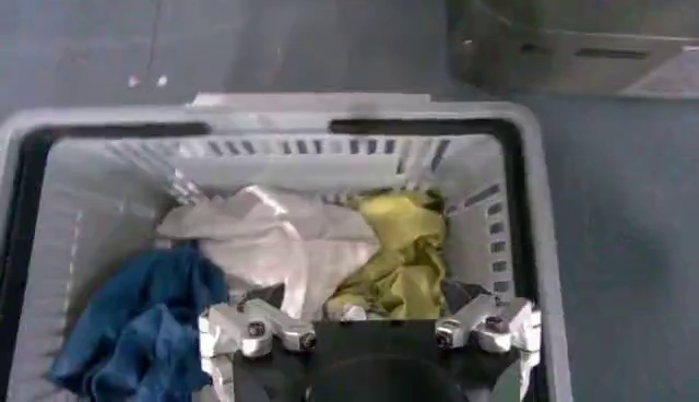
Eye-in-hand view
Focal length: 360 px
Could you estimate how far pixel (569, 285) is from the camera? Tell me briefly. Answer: The range from the camera to pixel (569, 285) is 12.5 inches.
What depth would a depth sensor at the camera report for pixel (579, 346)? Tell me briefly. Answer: In this image, the depth of pixel (579, 346) is roughly 12.2 inches.
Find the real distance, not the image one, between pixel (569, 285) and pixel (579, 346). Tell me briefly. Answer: The estimated distance from pixel (579, 346) to pixel (569, 285) is 2.0 inches.
